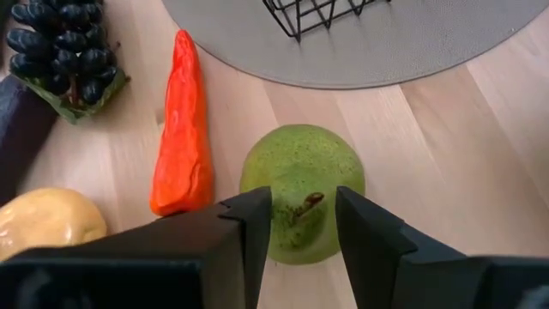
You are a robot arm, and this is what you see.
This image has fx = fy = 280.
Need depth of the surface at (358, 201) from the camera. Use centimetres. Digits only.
8.8

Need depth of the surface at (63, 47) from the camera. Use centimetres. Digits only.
20.0

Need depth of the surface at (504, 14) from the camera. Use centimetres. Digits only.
19.3

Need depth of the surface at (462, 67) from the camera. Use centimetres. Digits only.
19.3

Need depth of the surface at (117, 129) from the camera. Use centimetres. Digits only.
23.4

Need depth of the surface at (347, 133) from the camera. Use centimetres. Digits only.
19.8

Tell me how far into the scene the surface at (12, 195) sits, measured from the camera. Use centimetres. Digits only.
23.0

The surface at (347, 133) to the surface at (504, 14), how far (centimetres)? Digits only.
13.9

